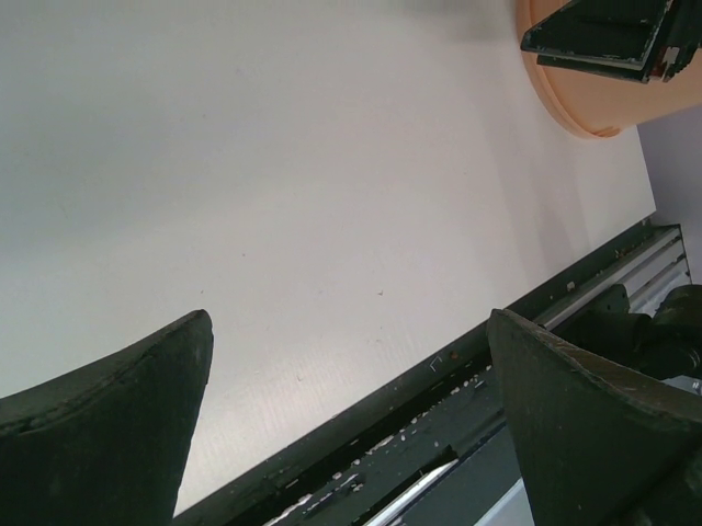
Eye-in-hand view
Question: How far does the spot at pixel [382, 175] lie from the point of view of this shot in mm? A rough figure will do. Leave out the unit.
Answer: 394

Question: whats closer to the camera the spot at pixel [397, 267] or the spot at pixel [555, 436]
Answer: spot at pixel [555, 436]

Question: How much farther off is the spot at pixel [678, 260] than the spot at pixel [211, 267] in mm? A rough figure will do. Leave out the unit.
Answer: 393

